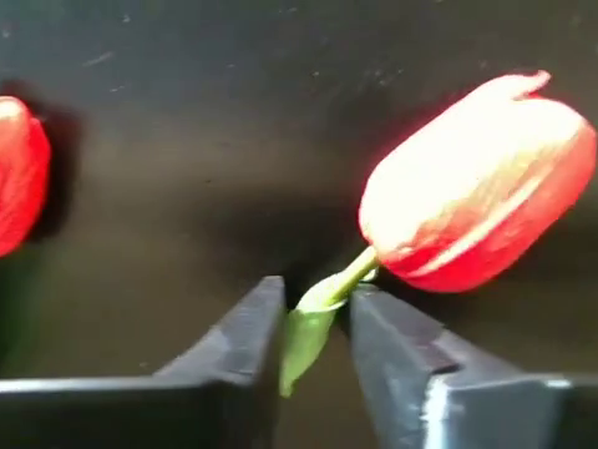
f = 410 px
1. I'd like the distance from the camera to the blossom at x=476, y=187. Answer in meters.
0.078m, roughly.
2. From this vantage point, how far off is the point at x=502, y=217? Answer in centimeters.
That's 7.9cm.
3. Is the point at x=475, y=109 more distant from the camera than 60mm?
Yes.
